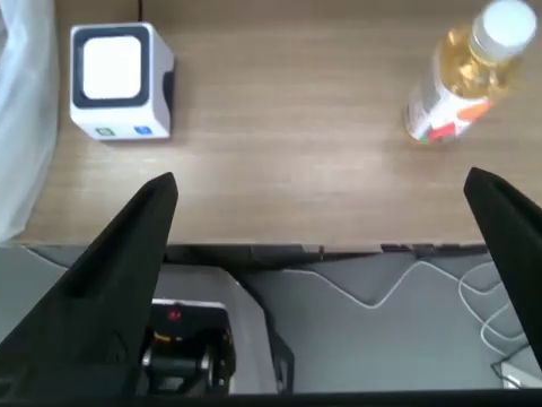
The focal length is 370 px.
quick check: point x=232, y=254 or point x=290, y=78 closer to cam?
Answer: Point x=290, y=78
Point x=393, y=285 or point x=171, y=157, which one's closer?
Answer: Point x=171, y=157
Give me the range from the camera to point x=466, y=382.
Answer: 104 centimetres
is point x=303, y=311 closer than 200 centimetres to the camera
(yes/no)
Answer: Yes
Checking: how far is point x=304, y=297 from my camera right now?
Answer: 113 centimetres
